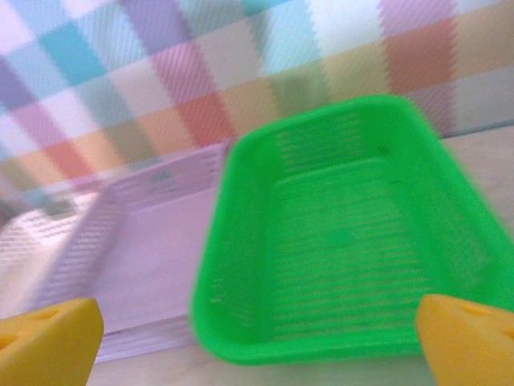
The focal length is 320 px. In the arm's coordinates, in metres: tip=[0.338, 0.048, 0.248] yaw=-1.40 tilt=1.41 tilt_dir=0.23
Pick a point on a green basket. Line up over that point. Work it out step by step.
Green basket: at (211, 281)
Going straight down, the gripper lands: below the picture
Gap right in the picture ≈ -0.097 m
Gap up in the picture ≈ 0.145 m
Picture right, in the arm's axes = (cos(yaw), sin(yaw)) = (cos(-1.40), sin(-1.40)) = (0.170, -0.985)
Picture up, in the arm's axes = (-sin(yaw), cos(yaw)) = (0.985, 0.170)
Move = gap right × picture right + gap up × picture up = -0.097 × (0.170, -0.985) + 0.145 × (0.985, 0.170) = (0.126, 0.120) m
Goal = tip + move = (0.338, 0.048) + (0.126, 0.120) = (0.464, 0.168) m
Length of the move = √(0.126² + 0.120²) = 0.174 m
Lined up already (within 0.02 m)? 0.174 ≥ 0.02, so no
